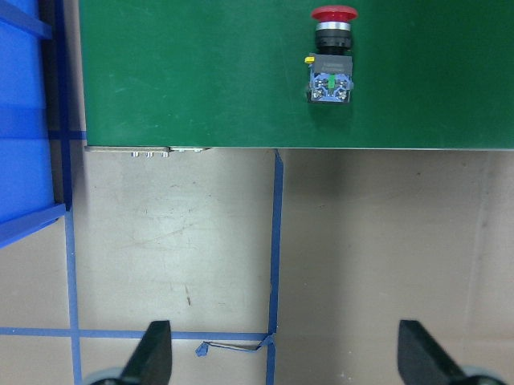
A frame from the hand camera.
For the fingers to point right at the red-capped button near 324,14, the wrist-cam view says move up.
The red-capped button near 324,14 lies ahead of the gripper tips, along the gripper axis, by 18.1 cm.
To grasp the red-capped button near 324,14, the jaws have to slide right.
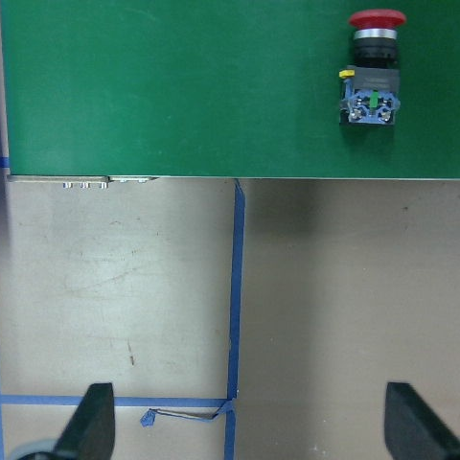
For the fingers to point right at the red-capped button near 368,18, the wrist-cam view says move up.
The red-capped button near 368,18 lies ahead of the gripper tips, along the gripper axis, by 18.2 cm.
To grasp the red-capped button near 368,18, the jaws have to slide right.
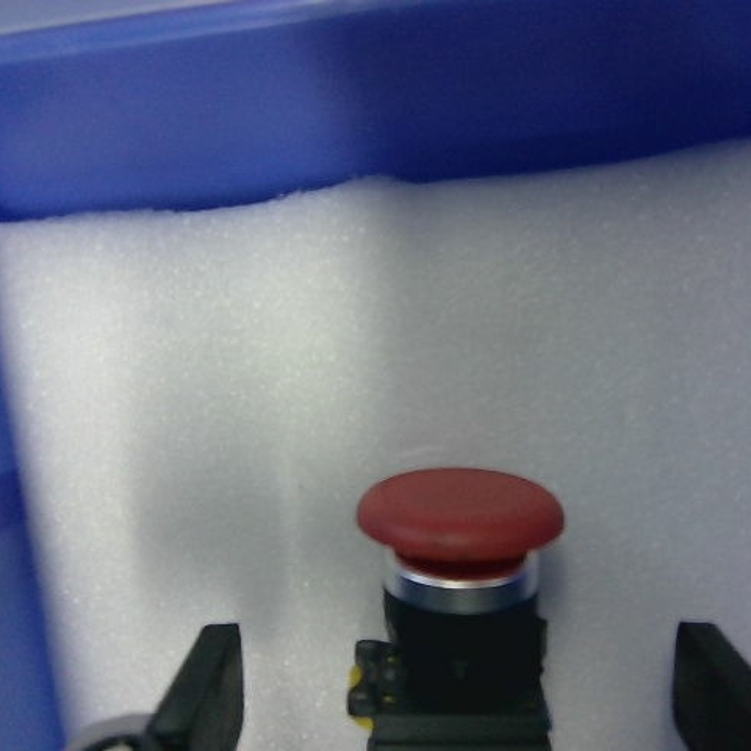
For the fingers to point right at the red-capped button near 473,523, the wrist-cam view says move up.
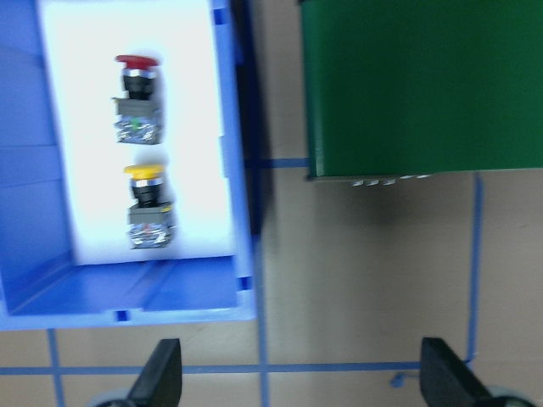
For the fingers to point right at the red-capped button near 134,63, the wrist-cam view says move up.
